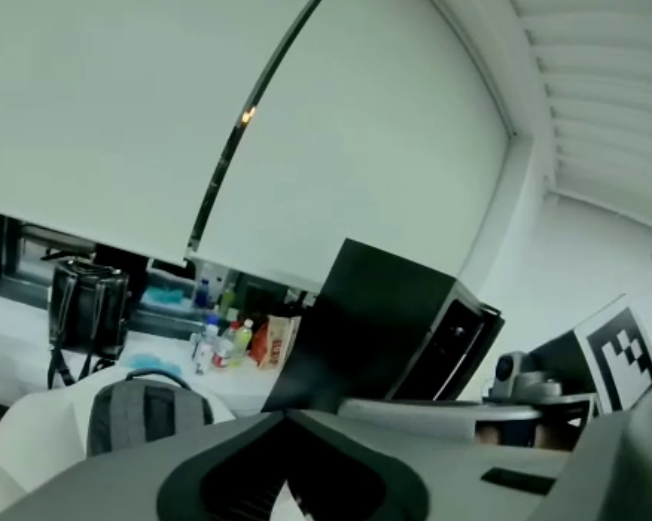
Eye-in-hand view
Point to a backpack, then give the depth in cm. Answer: (145, 410), 28.5 cm
